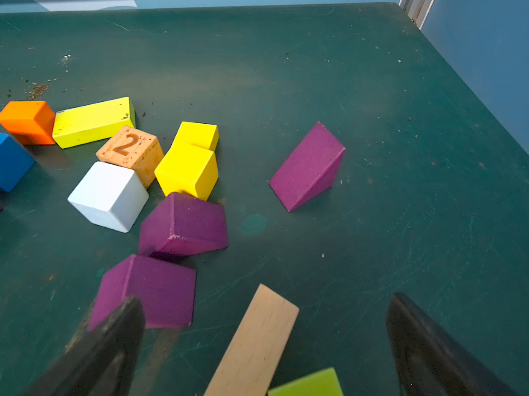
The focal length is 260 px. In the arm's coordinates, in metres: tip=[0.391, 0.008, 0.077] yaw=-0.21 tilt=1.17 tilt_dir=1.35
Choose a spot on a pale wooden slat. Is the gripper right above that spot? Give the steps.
Pale wooden slat: at (249, 348)
Spot straight below the gripper: (258, 341)
Error right in the picture ≈ -0.004 m
Error up in the picture ≈ -0.003 m
Picture right, in the arm's axes = (cos(yaw), sin(yaw)) = (cos(-0.21), sin(-0.21)) = (0.978, -0.208)
Picture up, in the arm's axes = (-sin(yaw), cos(yaw)) = (0.208, 0.978)
Move = error right × picture right + error up × picture up = -0.004 × (0.978, -0.208) + (-0.003) × (0.208, 0.978) = (-0.005, -0.002) m
Goal = tip + move = (0.391, 0.008) + (-0.005, -0.002) = (0.386, 0.006) m
Distance to move = √((-0.005)² + (-0.002)²) = 0.005 m
Lined up (within 0.02 m)? 0.005 < 0.02, so yes
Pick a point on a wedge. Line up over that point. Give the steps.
Wedge: at (306, 167)
Spot straight below the gripper: (258, 341)
Error right in the picture ≈ 0.033 m
Error up in the picture ≈ 0.097 m
Picture right, in the arm's axes = (cos(yaw), sin(yaw)) = (cos(-0.21), sin(-0.21)) = (0.978, -0.208)
Picture up, in the arm's axes = (-sin(yaw), cos(yaw)) = (0.208, 0.978)
Move = error right × picture right + error up × picture up = 0.033 × (0.978, -0.208) + 0.097 × (0.208, 0.978) = (0.052, 0.088) m
Goal = tip + move = (0.391, 0.008) + (0.052, 0.088) = (0.443, 0.096) m
Distance to move = √(0.052² + 0.088²) = 0.102 m
Already lined up (within 0.02 m)? 0.102 ≥ 0.02, so no
